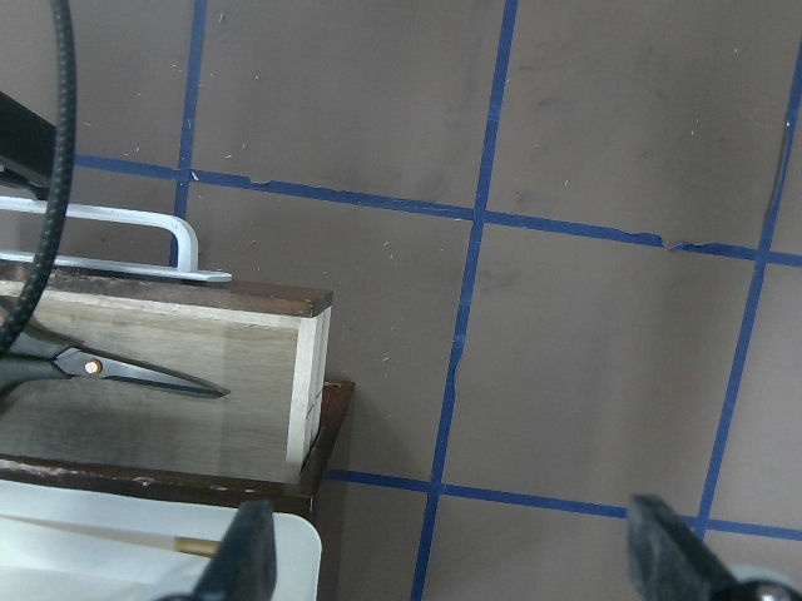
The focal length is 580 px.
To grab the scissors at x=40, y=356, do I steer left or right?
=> Aligning the TCP with the scissors at x=40, y=356 requires a shift to the left.
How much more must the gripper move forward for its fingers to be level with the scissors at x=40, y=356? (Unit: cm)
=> For the fingertips to be even with the scissors at x=40, y=356, the arm must advance 18.9 centimetres.
